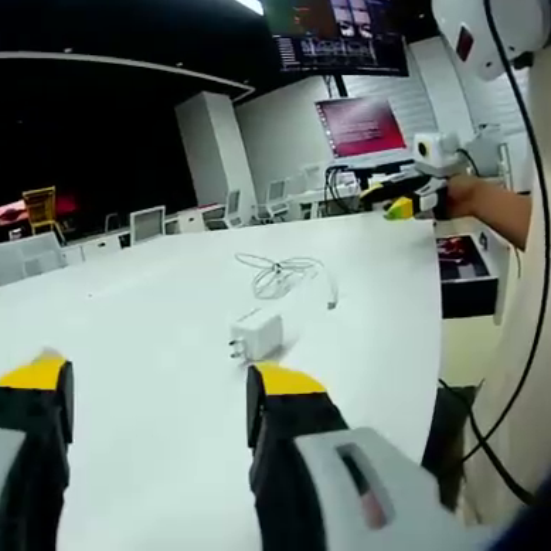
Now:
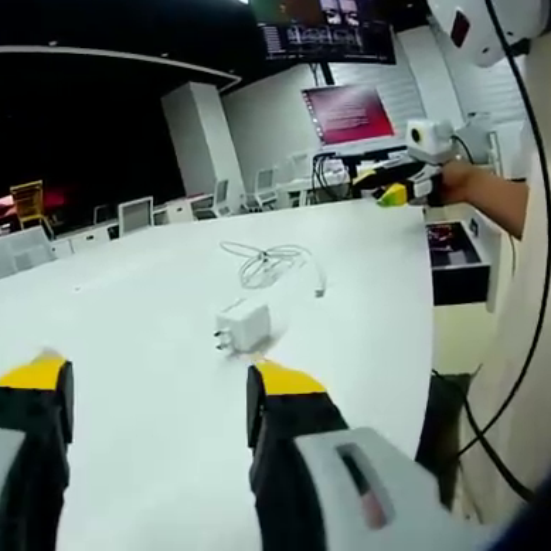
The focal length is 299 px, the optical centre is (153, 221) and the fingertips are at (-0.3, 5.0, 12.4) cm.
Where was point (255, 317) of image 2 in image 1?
[269, 327]
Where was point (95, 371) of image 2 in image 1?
[105, 376]
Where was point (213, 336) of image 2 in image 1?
[227, 345]
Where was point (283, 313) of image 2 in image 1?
[296, 323]
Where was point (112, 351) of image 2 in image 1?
[123, 357]
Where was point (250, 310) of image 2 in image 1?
[264, 320]
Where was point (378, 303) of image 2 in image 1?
[387, 315]
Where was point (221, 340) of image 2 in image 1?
[235, 349]
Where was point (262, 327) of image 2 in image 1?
[275, 337]
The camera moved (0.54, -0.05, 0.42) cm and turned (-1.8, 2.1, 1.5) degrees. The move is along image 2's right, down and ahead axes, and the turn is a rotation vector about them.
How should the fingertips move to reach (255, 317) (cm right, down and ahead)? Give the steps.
In image 1: (269, 327)
Lens distortion: too large to triangulate
Depth by eye: about 24.2 cm
Right of the camera: about 8.9 cm
Down from the camera: about 8.4 cm
Offset = (right, down, depth) - fingertips = (8.9, 8.4, 24.2) - (-0.3, 5.0, 12.4) = (9.2, 3.4, 11.8) cm
Is that point where the fingertips would close? no
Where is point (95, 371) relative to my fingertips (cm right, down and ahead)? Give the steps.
In image 1: (105, 376)
Lens distortion: too large to triangulate
Depth by eye: about 27.1 cm
Right of the camera: about -5.9 cm
Down from the camera: about 15.2 cm
Offset = (right, down, depth) - fingertips = (-5.9, 15.2, 27.1) - (-0.3, 5.0, 12.4) = (-5.6, 10.2, 14.7) cm
Is that point where the fingertips would close? no
